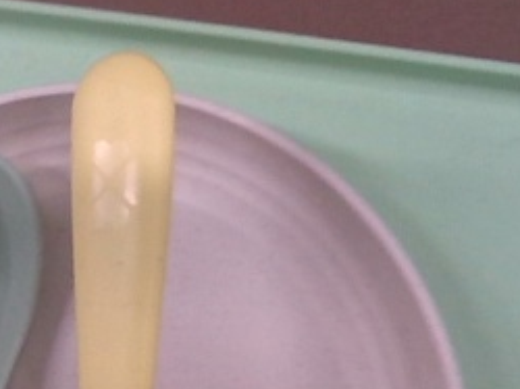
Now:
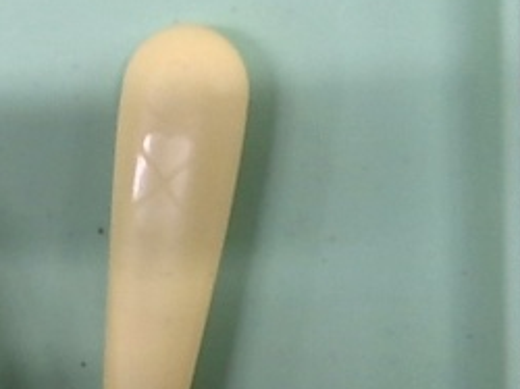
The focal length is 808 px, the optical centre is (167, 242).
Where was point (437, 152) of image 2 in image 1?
out of view
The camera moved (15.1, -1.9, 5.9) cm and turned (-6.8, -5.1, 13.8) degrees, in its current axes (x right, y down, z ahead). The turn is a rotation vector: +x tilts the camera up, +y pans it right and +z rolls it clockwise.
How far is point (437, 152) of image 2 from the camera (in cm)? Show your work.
Match in image 1: out of view, so can't triangulate
Estimated depth ≈ 12.8 cm
